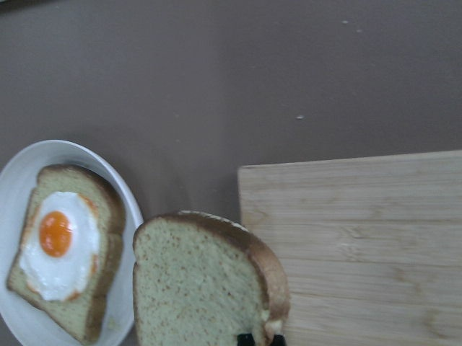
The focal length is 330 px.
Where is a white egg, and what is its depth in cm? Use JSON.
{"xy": [60, 277], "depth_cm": 29.0}
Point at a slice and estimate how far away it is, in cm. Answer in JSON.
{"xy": [211, 284], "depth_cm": 15.4}
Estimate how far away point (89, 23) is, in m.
0.319
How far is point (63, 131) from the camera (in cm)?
33.2
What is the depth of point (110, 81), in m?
0.308
